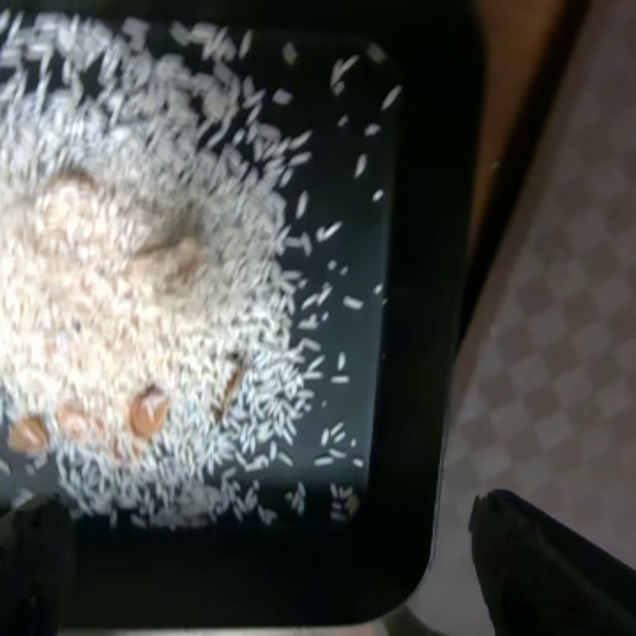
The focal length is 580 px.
You point straight at the black tray at x=310, y=573 after moving 1.4 cm to the right and 8.9 cm down.
The black tray at x=310, y=573 lies ahead of the gripper tips, along the gripper axis, by 6.4 cm.
